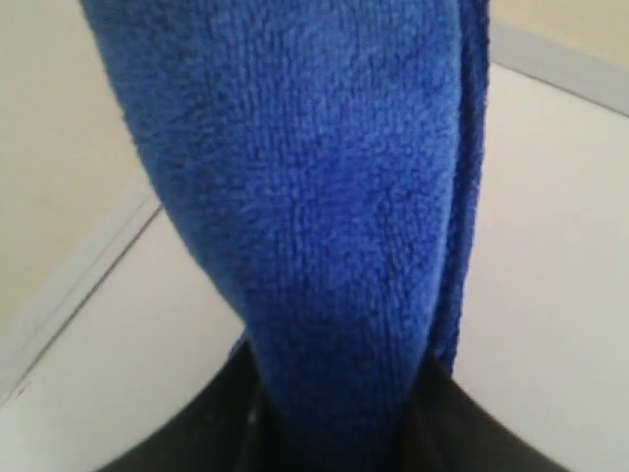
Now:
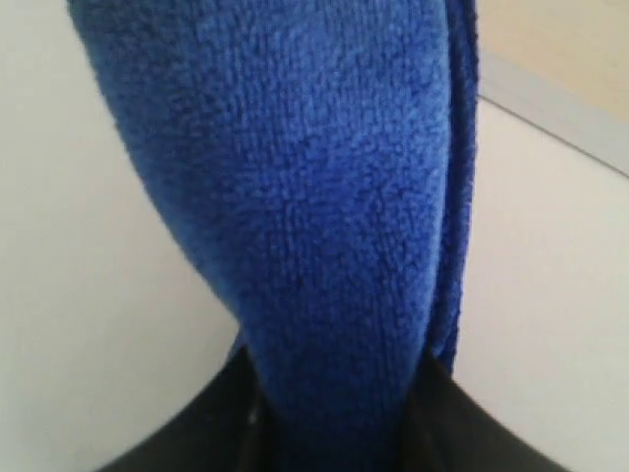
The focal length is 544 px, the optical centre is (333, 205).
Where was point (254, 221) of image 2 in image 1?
moved
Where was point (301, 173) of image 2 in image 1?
moved
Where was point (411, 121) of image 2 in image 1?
moved
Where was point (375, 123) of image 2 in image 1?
moved
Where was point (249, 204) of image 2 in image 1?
moved
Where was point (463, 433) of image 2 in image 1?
on the gripper
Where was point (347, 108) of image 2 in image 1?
moved
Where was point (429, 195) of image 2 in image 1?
moved
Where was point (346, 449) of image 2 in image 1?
moved
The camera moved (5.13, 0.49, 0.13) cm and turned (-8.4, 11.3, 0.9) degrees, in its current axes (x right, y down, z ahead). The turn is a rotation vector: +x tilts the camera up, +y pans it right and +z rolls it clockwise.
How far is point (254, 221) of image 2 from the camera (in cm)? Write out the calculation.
In image 1: it moved, so can't triangulate
Estimated depth: about 7.6 cm
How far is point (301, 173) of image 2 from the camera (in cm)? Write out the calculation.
In image 1: it moved, so can't triangulate
Estimated depth: about 7.6 cm
